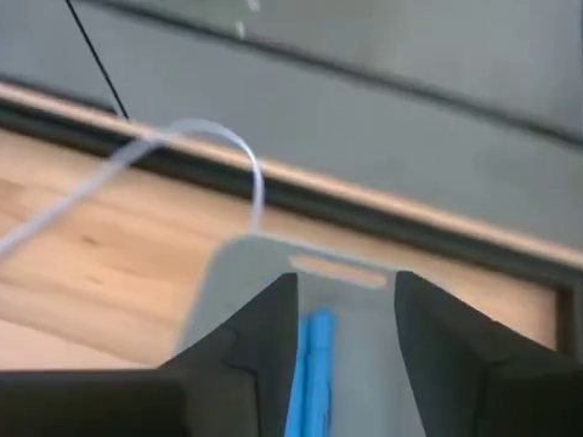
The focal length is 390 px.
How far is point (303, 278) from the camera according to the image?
0.24 m

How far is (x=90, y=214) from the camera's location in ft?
0.97

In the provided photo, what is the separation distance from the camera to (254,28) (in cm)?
159.5

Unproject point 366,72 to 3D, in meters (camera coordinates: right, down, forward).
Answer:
(0.301, -0.586, 1.563)

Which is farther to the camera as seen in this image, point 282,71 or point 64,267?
point 282,71

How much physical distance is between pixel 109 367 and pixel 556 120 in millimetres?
1809

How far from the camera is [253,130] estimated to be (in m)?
1.40

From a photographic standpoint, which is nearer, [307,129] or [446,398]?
[446,398]

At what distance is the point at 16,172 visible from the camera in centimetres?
30.6

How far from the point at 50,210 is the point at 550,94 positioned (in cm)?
188.2

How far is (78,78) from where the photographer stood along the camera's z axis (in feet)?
4.68

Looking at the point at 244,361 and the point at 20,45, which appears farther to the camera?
the point at 20,45

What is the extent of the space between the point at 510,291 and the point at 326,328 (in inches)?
6.01

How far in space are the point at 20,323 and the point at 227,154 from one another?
17.8cm

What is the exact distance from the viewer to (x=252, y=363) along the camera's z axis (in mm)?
59

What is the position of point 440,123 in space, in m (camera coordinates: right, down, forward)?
(0.572, -0.365, 1.479)

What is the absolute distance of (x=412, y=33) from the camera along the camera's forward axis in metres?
1.68
